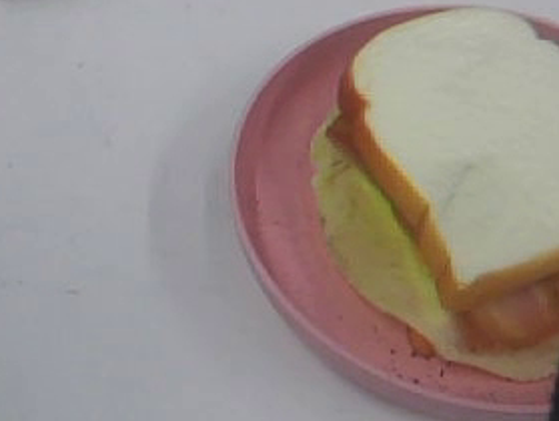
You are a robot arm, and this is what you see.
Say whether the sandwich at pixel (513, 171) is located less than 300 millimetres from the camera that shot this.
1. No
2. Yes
1
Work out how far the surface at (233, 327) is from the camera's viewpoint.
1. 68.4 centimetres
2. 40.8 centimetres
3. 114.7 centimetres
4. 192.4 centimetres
2
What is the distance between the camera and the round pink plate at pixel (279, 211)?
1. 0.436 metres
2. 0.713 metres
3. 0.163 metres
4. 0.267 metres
1
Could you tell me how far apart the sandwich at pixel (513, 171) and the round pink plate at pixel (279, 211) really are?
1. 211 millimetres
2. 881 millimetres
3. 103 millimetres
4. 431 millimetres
3
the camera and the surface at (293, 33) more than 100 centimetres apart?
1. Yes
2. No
2
